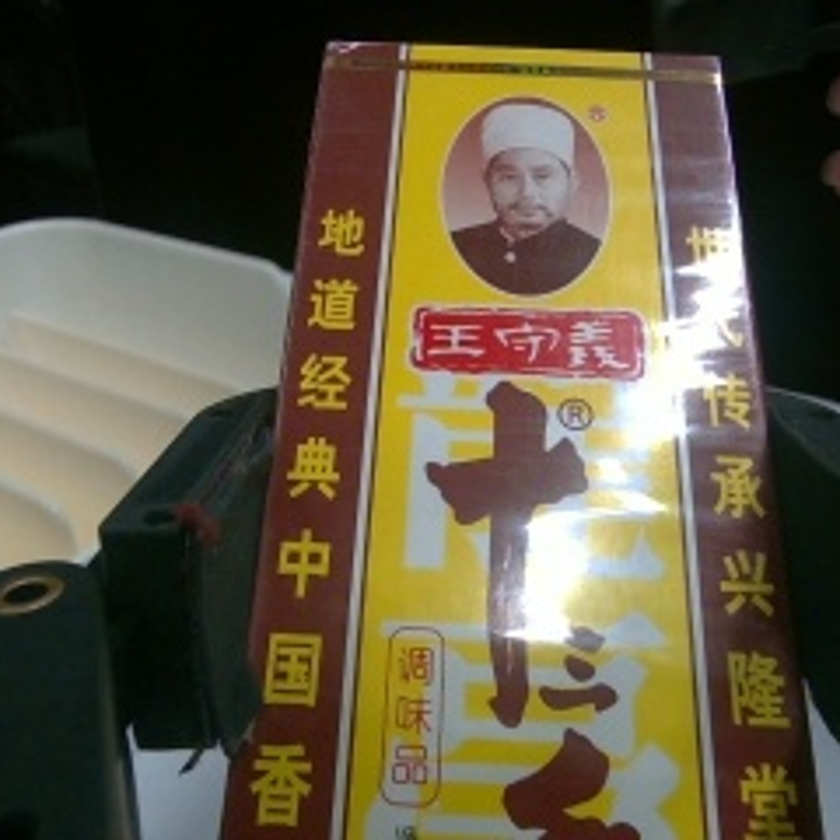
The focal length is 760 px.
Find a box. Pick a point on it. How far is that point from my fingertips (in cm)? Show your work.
Where the fingertips would meet: at (505, 471), depth: about 11.4 cm
Box: at (526, 652), depth: about 7.1 cm
Forward = object depth - fingertip depth = 7.1 - 11.4 = -4.3 cm
Right of the fingertips: about -0.2 cm
Down from the fingertips: about 1.4 cm
Distance = sqrt(forward^2 + right^2 + down^2) = sqrt((-4.3)^2 + (-0.2)^2 + 1.4^2) = 4.5 cm
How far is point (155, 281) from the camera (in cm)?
31.0
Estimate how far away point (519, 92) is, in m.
0.099
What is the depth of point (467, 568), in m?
0.074
